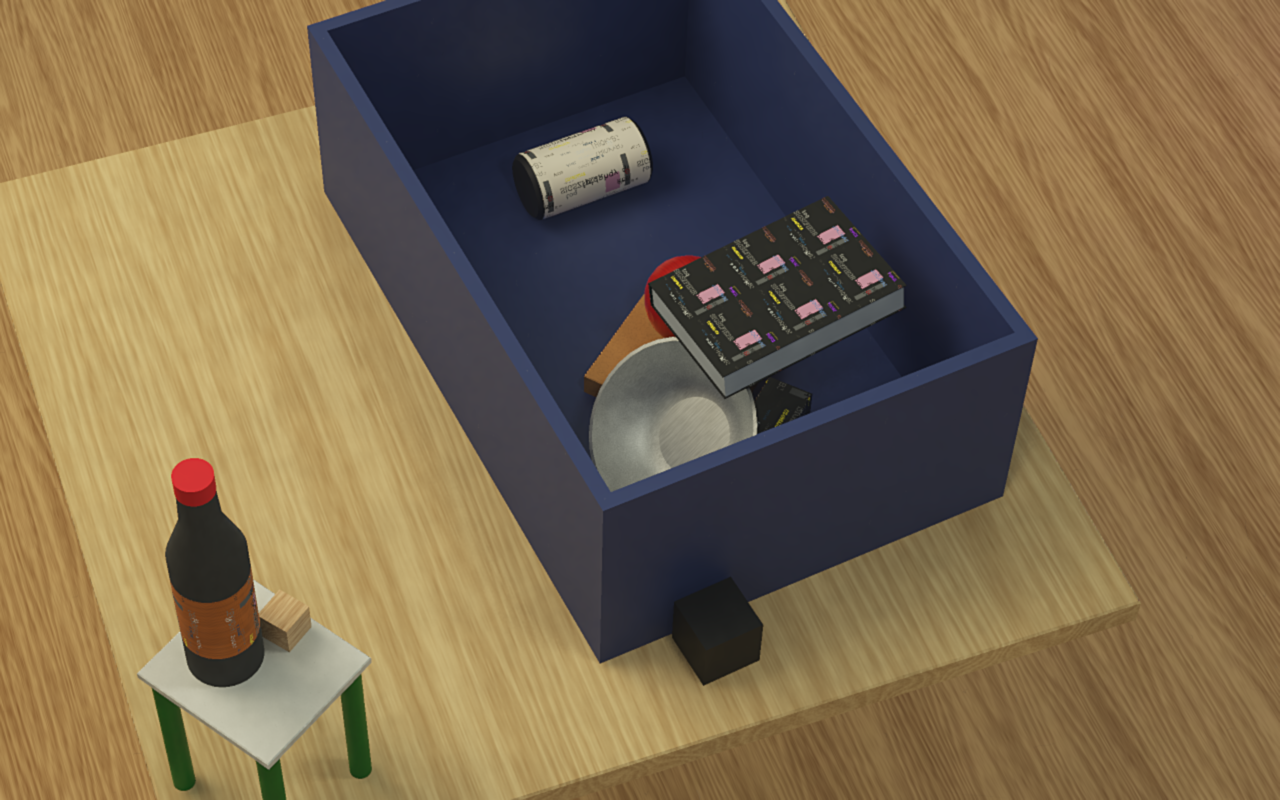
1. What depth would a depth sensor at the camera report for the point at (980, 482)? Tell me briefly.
Around 2.32 meters.
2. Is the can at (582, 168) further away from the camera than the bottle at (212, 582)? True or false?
true
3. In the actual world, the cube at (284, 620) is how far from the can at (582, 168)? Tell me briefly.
Looks like 0.65 meters.
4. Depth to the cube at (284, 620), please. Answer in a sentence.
It's 2.03 meters away.
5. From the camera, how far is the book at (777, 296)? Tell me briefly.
2.25 meters.
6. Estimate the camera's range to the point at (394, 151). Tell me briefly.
Somewhere near 2.30 meters.
